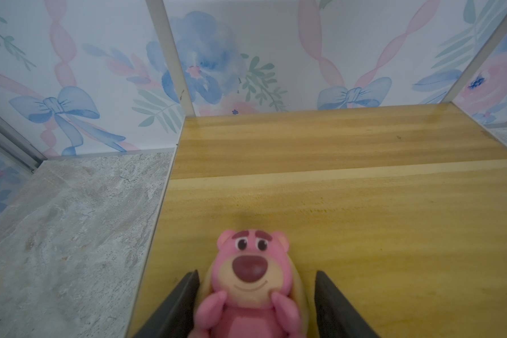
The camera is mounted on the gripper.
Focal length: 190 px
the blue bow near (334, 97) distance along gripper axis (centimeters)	34.2
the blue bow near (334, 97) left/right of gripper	right
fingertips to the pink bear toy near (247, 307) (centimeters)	2.4
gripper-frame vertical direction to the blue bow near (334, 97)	up
